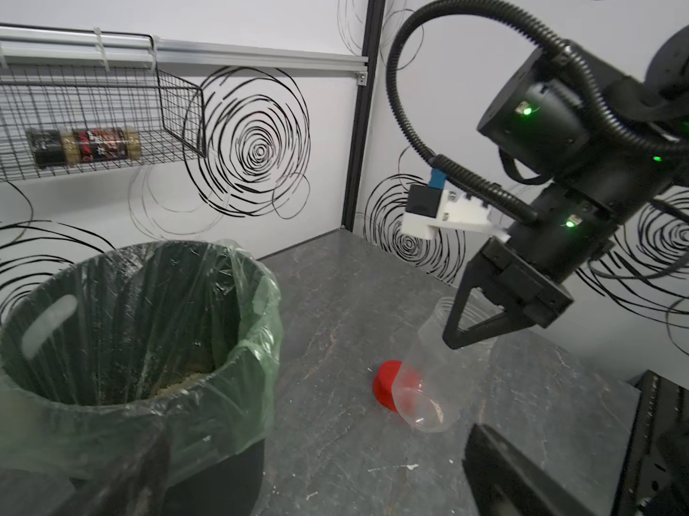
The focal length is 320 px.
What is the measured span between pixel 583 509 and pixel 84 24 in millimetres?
612

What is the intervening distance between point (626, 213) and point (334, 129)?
71.0cm

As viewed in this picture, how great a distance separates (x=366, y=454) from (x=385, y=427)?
48 mm

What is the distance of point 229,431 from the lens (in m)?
0.217

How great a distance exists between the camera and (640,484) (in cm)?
44.7

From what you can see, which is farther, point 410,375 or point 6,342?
point 410,375

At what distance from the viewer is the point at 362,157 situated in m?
0.940

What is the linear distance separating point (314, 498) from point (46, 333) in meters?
0.323

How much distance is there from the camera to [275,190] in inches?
30.83

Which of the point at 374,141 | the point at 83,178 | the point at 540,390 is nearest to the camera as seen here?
the point at 83,178

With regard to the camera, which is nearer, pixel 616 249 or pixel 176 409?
pixel 176 409

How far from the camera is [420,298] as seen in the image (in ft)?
2.377

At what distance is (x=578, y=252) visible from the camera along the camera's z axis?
25.2cm

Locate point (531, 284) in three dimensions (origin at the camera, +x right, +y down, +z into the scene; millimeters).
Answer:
(138, 18, 255)

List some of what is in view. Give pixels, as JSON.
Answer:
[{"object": "oatmeal", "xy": [182, 386]}]

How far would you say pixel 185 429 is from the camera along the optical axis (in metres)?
0.195

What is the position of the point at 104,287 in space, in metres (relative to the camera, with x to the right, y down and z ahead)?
(-0.221, 0.025, 0.278)

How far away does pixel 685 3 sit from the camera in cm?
48.6
